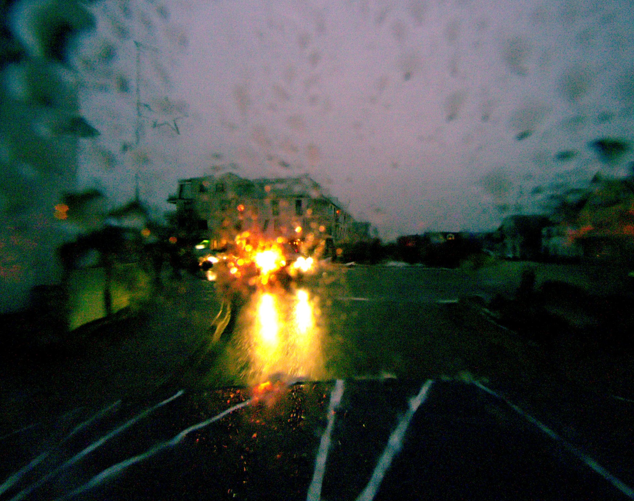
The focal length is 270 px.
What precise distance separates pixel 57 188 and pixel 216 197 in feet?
138

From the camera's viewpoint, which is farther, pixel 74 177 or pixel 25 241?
pixel 74 177

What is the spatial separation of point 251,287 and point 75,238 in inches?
207

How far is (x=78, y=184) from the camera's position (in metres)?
6.17

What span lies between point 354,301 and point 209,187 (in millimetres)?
44459

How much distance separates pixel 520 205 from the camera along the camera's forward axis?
26.8m

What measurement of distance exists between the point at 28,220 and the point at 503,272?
55.3ft

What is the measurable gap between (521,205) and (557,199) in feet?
82.0

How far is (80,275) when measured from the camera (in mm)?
6052

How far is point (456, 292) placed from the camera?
8395 mm

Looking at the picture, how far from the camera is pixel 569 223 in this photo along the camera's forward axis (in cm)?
3975

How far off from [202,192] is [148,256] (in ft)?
128

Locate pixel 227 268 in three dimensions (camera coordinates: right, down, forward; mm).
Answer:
(-6431, 1274, 20213)

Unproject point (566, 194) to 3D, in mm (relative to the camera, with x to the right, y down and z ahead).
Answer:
(42271, -9410, 41253)

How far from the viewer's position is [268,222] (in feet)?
144

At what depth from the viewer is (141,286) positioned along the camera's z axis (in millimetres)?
6020

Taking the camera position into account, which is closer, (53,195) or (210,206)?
(53,195)

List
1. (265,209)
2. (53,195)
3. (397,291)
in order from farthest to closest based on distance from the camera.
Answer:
(265,209), (397,291), (53,195)

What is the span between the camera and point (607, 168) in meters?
30.2

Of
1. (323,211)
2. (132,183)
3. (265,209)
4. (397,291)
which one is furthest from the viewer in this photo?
(265,209)

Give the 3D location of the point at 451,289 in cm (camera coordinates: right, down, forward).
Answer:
(473, 138, 894)

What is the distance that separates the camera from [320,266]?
61.6 ft

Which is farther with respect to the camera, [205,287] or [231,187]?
[231,187]
